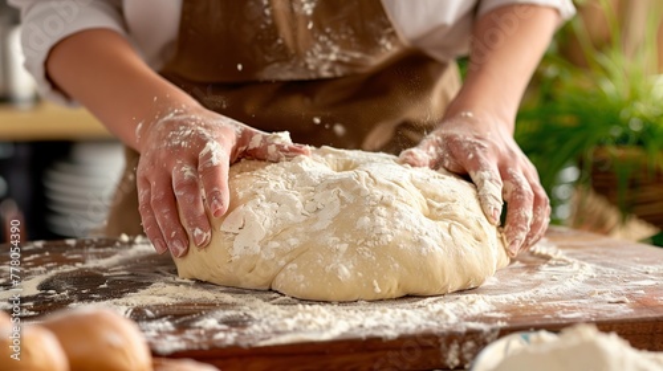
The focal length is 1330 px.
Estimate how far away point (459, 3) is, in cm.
148.1
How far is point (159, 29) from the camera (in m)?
1.452
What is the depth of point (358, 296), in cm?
114.2
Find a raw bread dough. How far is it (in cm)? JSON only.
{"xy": [348, 229], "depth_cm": 116.8}
